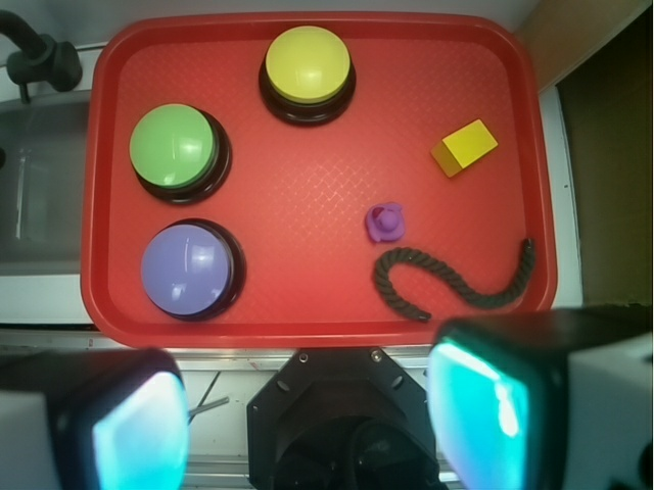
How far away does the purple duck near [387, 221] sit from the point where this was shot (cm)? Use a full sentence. The range from the camera to the purple duck near [387, 221] is 28.0 cm.
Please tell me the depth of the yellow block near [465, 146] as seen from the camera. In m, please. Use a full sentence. The distance from the camera to the yellow block near [465, 146] is 0.288 m.
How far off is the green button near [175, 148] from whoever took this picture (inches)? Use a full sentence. The green button near [175, 148] has a depth from the camera of 10.6 in.
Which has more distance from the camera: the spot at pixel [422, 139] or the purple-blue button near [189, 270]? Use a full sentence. Seen from the camera, of the purple-blue button near [189, 270] and the spot at pixel [422, 139] the further one is the spot at pixel [422, 139].
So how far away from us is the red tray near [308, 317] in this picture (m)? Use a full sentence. The range from the camera to the red tray near [308, 317] is 0.287 m.
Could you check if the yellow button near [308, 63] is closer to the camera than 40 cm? Yes.
